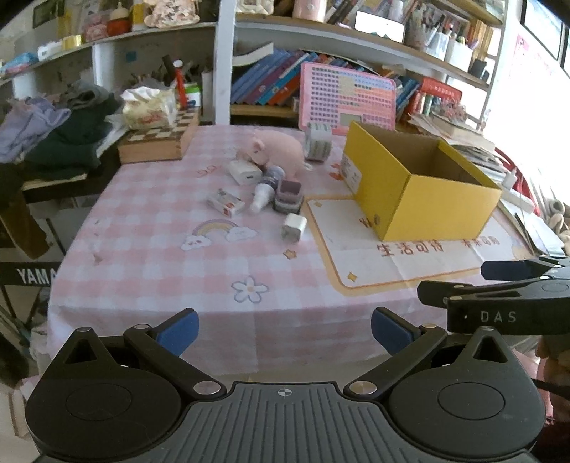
Q: Give me the width of the white plug adapter, please.
A: 1.1 inches
Q: At what distance from the camera does the small white bottle appear?
A: 15.4 inches
Q: Estimate the distance from the camera to the white charger.
A: 17.4 inches
Q: Quick one: depth of the pink board?
A: 27.2 inches
Q: Estimate depth: the small printed packet.
A: 15.2 inches
Q: How far away does the white mat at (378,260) sit from the point where this was shot?
A: 14.0 inches
Q: Hey, which is nearer the camera, the tissue pack or the open yellow cardboard box at (424,199)?
A: The open yellow cardboard box
